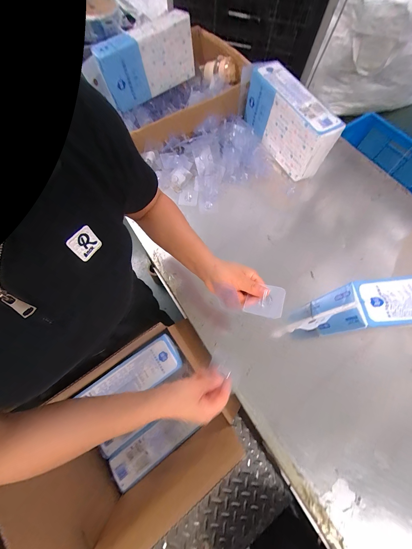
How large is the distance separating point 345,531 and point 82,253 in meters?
0.657

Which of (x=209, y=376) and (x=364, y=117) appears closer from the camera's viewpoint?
(x=209, y=376)

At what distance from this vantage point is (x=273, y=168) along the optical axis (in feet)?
2.314

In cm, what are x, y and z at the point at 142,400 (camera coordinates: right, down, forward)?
(-9.8, 19.2, 32.9)

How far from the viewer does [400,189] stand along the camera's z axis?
75.5cm

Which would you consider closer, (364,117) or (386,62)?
(364,117)

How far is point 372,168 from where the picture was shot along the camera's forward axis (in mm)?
768

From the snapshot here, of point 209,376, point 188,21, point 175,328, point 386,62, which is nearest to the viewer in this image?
point 209,376

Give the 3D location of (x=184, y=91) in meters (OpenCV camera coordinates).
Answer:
(-0.083, -0.681, 0.807)

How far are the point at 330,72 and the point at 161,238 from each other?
6.743 feet

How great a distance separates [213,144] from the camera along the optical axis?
688 mm

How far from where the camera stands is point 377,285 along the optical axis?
0.425 m

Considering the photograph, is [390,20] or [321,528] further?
[390,20]

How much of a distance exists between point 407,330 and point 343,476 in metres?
0.404

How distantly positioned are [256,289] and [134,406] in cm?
25.5

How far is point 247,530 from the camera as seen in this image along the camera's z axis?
0.665 meters

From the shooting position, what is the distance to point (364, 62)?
4.941ft

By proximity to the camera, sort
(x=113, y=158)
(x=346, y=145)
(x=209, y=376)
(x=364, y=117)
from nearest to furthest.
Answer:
(x=113, y=158) → (x=209, y=376) → (x=346, y=145) → (x=364, y=117)

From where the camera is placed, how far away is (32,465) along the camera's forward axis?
0.252 m

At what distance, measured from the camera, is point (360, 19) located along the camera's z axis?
4.008 feet

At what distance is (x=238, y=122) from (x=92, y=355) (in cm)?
76.2

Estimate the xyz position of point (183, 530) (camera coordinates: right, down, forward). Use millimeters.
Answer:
(-73, 786, 671)

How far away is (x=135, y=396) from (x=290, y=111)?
2.466ft
